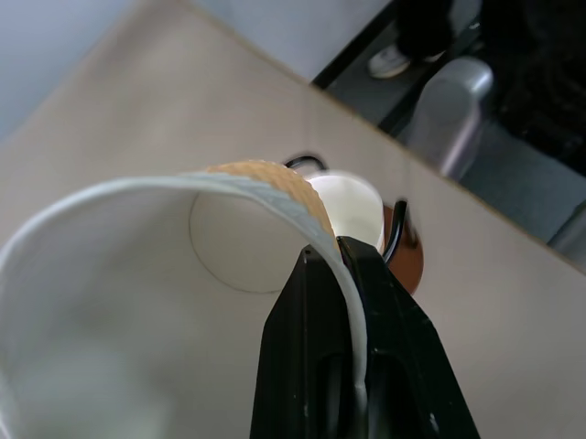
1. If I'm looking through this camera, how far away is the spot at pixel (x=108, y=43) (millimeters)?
roughly 525 mm
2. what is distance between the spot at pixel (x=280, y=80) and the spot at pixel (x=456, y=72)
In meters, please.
roughly 0.213 m
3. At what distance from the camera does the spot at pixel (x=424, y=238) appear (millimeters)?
roughly 307 mm
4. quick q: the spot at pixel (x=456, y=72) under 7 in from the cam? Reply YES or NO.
NO
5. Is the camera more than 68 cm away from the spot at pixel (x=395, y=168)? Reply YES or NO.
NO
